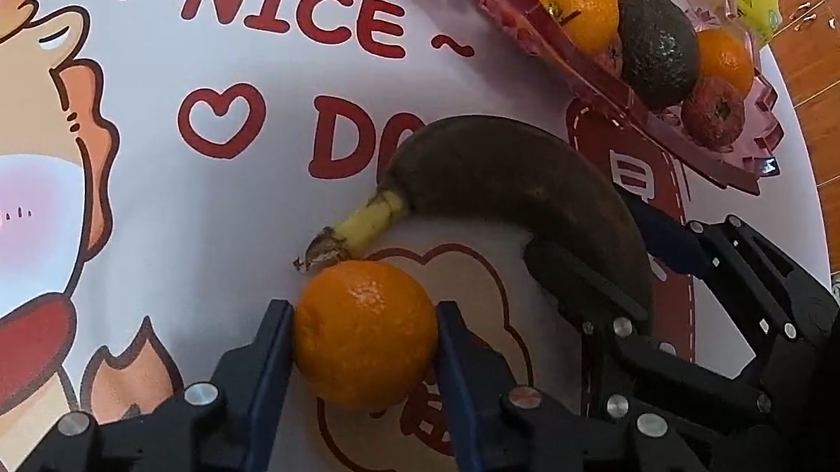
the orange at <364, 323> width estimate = 3.6 cm
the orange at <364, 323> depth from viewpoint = 9.9 cm
